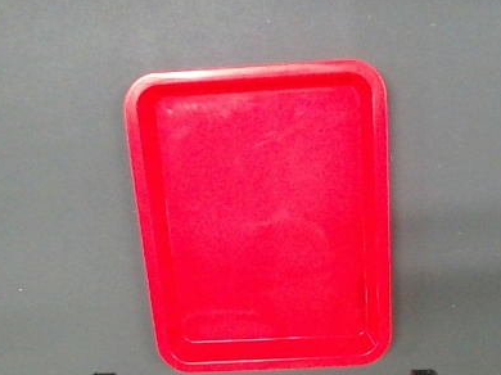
width across the red tray	26.5 centimetres
